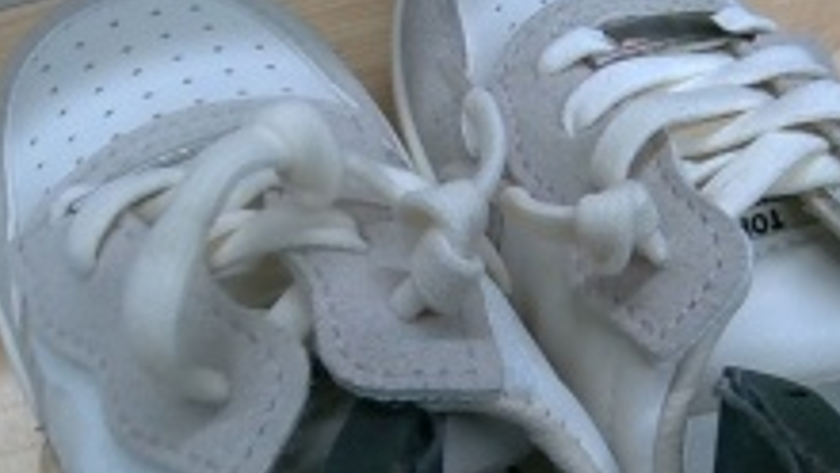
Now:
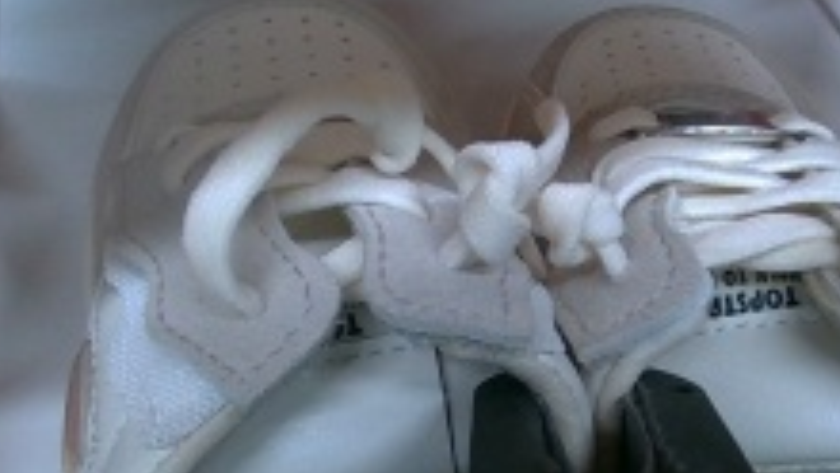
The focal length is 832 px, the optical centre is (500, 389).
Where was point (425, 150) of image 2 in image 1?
moved
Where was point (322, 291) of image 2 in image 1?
moved
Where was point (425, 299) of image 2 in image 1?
moved
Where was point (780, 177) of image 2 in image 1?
moved
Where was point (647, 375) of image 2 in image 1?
moved
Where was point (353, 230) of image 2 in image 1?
moved
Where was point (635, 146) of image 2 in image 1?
moved
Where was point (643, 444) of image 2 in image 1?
on the gripper
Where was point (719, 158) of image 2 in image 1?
moved
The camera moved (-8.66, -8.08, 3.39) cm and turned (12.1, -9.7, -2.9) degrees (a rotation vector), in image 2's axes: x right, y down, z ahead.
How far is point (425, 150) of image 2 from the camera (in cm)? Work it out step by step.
In image 1: it moved, so can't triangulate
Estimated depth ≈ 13.6 cm
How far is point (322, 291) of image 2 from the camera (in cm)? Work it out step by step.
In image 1: it moved, so can't triangulate
Estimated depth ≈ 10.3 cm
